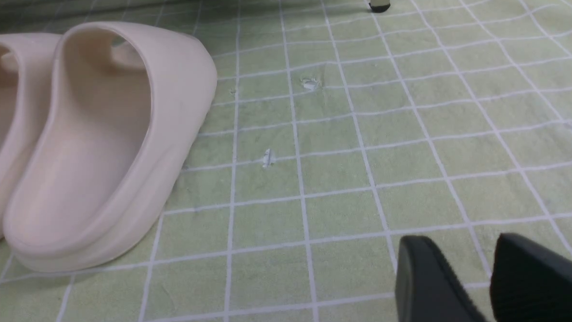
- camera range to the point at column 284, row 315: 23 cm
- sensor-to-point at column 397, row 218 distance: 27 cm
- distance camera to the point at column 92, row 207: 29 cm
- the point at column 13, row 6 depth estimate: 66 cm
- depth at the point at column 19, row 266: 29 cm
